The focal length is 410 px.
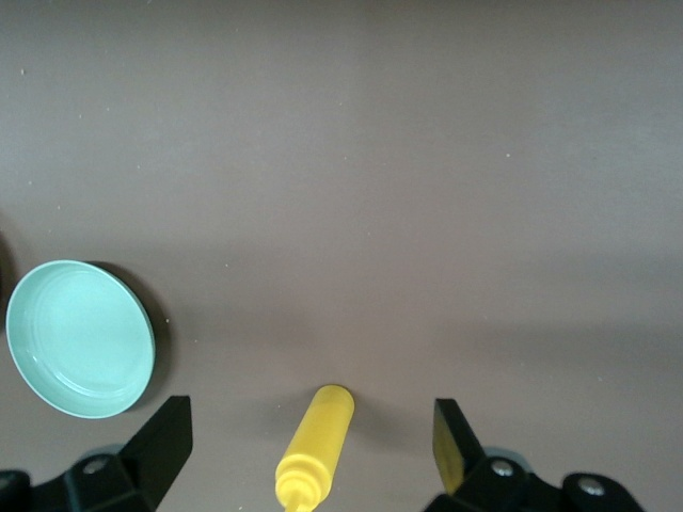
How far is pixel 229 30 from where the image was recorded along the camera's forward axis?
0.425 metres

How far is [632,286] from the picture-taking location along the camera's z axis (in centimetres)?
39.7

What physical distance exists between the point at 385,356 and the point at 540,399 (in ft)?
0.546

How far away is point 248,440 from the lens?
502 mm

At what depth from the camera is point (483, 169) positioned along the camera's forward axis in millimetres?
404

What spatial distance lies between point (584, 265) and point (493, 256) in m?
0.086

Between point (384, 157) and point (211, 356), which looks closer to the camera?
point (384, 157)

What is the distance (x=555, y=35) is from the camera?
0.375m

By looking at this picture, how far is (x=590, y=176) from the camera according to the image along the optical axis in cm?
38.8

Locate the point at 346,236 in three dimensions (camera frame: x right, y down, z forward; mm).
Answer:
(2, -23, 439)

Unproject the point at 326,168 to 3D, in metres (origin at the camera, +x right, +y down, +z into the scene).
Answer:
(-0.019, -0.094, 0.431)

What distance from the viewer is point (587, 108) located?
380mm

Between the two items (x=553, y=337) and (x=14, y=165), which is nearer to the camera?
(x=553, y=337)

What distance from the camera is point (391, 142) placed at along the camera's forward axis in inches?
16.34

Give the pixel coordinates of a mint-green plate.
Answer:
(75,336)

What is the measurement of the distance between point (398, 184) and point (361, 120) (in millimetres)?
75

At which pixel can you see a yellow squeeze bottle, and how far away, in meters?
(318, 443), 0.361 meters

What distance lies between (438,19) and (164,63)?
0.289m

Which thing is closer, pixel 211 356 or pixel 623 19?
pixel 623 19
